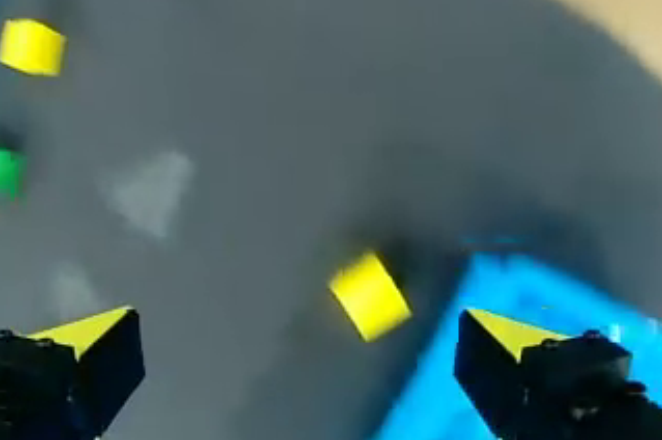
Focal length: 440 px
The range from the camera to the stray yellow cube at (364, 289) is 228mm.
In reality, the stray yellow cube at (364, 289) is 29mm wide.
